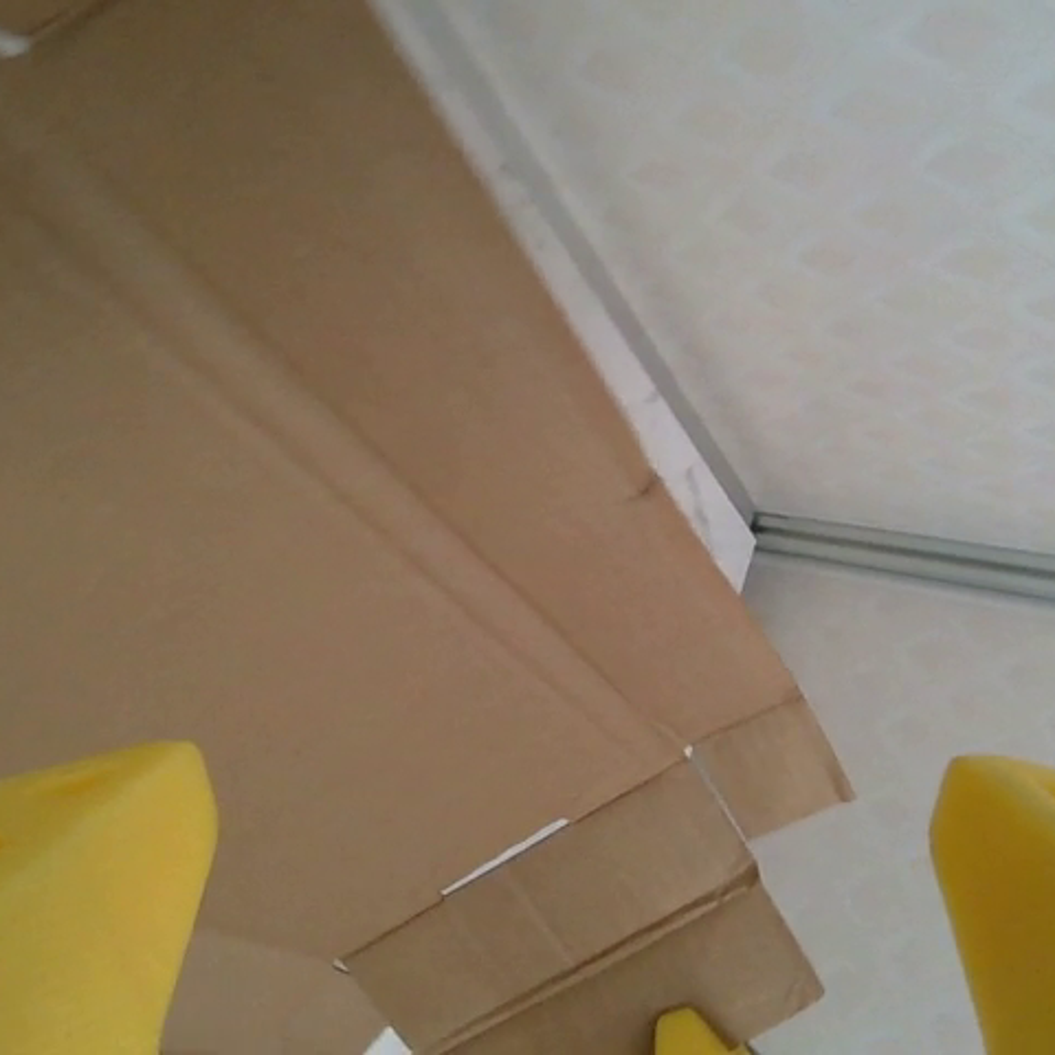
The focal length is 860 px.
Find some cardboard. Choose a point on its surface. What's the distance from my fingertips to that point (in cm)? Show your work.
Where the fingertips would meet: pixel (574, 792), depth ≈ 9.5 cm
Cardboard: pixel (660, 847), depth ≈ 30.7 cm
Forward = object depth - fingertip depth = 30.7 - 9.5 = 21.2 cm
Right of the fingertips ≈ 3.3 cm
Down from the fingertips ≈ 8.6 cm
Distance = √(forward² + right² + down²) = √(21.2² + 3.3² + 8.6²) = 23.1 cm
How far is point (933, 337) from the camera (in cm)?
46.8
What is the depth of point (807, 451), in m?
0.660
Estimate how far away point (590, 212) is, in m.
0.466
